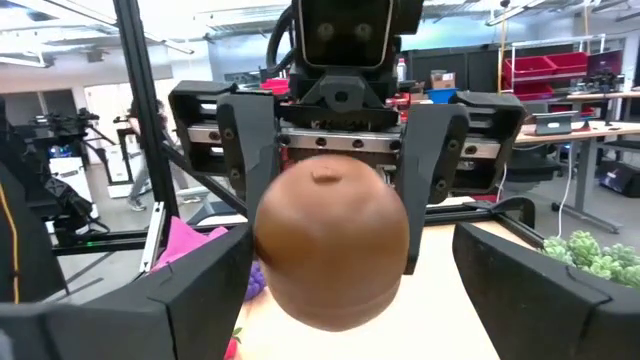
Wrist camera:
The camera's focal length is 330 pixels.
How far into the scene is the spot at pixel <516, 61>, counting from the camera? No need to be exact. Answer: 14 ft
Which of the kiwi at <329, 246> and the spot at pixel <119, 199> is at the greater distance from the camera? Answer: the spot at pixel <119, 199>
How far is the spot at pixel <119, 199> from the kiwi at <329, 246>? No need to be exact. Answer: 16 ft
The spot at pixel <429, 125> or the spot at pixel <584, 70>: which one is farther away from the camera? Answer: the spot at pixel <584, 70>
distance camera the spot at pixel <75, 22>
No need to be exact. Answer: 14 ft
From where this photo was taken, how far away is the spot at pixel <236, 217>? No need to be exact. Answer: 3 ft
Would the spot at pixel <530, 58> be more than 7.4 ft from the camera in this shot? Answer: yes
